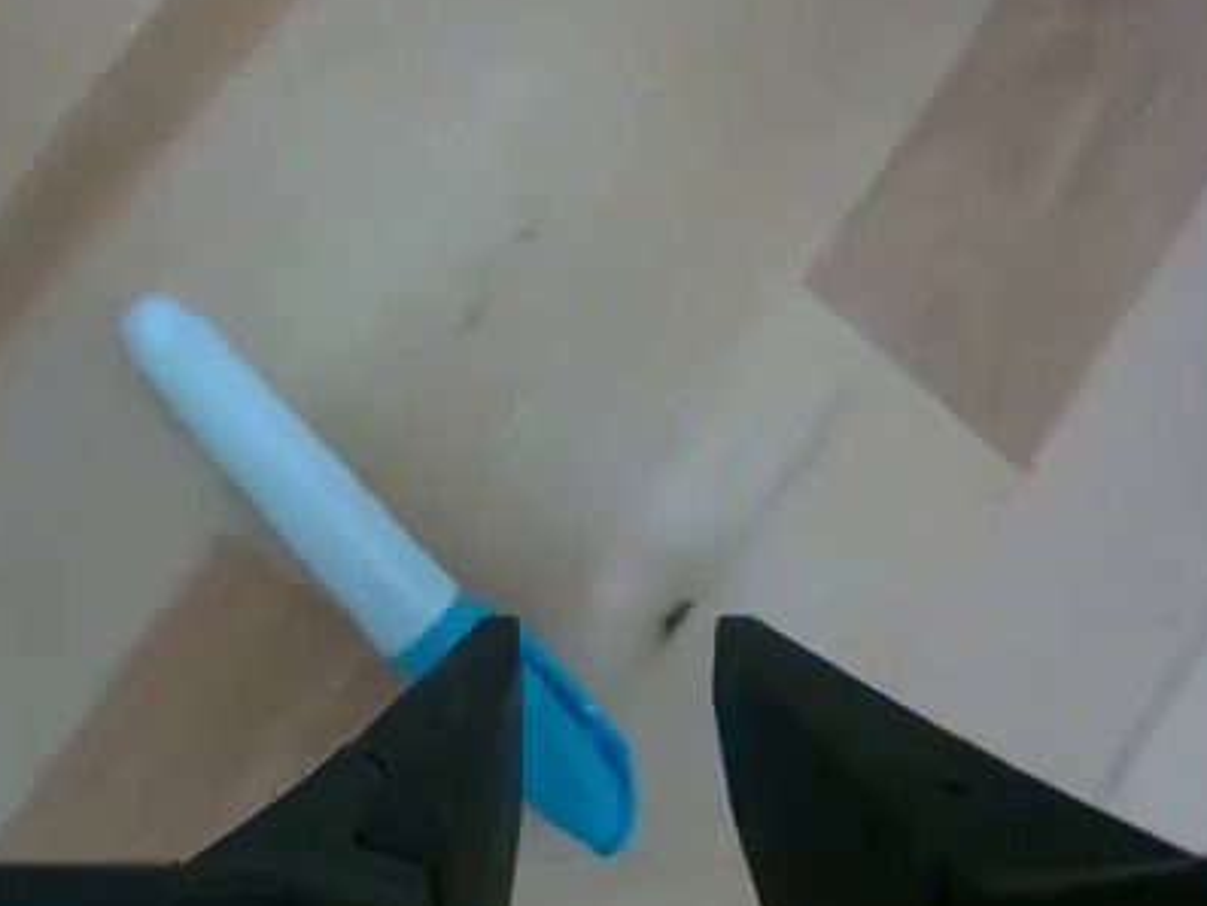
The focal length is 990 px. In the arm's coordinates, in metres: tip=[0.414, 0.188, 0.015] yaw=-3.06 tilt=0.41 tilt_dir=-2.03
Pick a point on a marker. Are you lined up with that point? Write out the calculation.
Marker: at (402, 597)
Spot straight below the gripper: (562, 617)
Error right in the image ≈ -0.022 m
Error up in the image ≈ 0.005 m
Image right, in the arm's axes = (cos(yaw), sin(yaw)) = (cos(-3.06), sin(-3.06)) = (-0.997, -0.082)
Image up, in the arm's axes = (-sin(yaw), cos(yaw)) = (0.082, -0.997)
Move = error right * image right + error up * image up = -0.022 * (-0.997, -0.082) + 0.005 * (0.082, -0.997) = (0.022, -0.003) m
Target = tip + move = (0.414, 0.188) + (0.022, -0.003) = (0.436, 0.185) m
Length of the move = sqrt(0.022^2 + (-0.003)^2) = 0.022 m
Lined up (within 0.02 m)? 0.022 >= 0.02, so no
